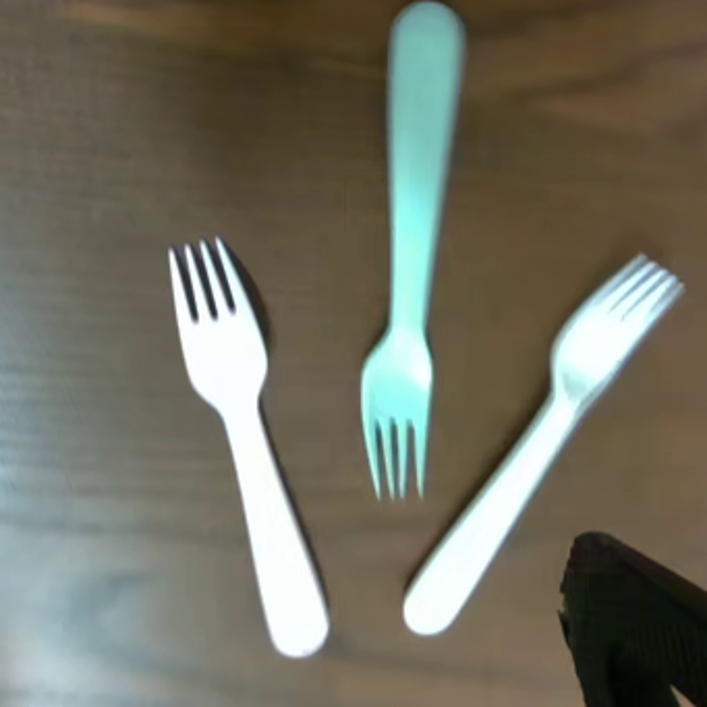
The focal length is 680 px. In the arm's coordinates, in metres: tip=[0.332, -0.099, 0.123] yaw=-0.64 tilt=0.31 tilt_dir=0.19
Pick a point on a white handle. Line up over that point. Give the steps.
White handle: at (461, 558)
Going straight down, the gripper lands at: (171, 356)
Error right in the image ~ 0.109 m
Error up in the image ~ -0.084 m
Image right, in the arm's axes = (cos(yaw), sin(yaw)) = (cos(-0.64), sin(-0.64)) = (0.802, -0.597)
Image up, in the arm's axes = (-sin(yaw), cos(yaw)) = (0.597, 0.802)
Move = error right * image right + error up * image up = 0.109 * (0.802, -0.597) + (-0.084) * (0.597, 0.802) = (0.037, -0.132) m
New position = tip + move = (0.332, -0.099) + (0.037, -0.132) = (0.369, -0.231) m
Length of the move = sqrt(0.037**2 + (-0.132)**2) = 0.137 m
Lined up to begin with (within 0.02 m)? 0.137 >= 0.02, so no
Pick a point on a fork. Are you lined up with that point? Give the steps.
Fork: at (618, 314)
Going straight down, the gripper lands at: (171, 356)
Error right in the image ~ 0.162 m
Error up in the image ~ 0.012 m
Image right, in the arm's axes = (cos(yaw), sin(yaw)) = (cos(-0.64), sin(-0.64)) = (0.802, -0.597)
Image up, in the arm's axes = (-sin(yaw), cos(yaw)) = (0.597, 0.802)
Move = error right * image right + error up * image up = 0.162 * (0.802, -0.597) + 0.012 * (0.597, 0.802) = (0.137, -0.087) m
New position = tip + move = (0.332, -0.099) + (0.137, -0.087) = (0.469, -0.186) m
Length of the move = sqrt(0.137**2 + (-0.087)**2) = 0.162 m
Lined up (within 0.02 m)? 0.162 >= 0.02, so no
